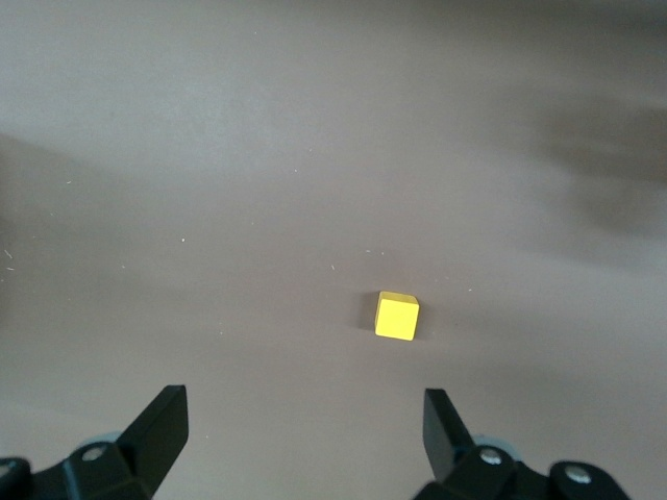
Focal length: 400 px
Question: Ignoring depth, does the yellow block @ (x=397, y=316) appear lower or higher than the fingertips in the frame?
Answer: Higher

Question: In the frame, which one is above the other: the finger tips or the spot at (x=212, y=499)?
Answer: The finger tips

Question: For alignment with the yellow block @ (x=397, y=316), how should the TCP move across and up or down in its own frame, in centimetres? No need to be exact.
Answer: Right by 9cm, down by 6cm

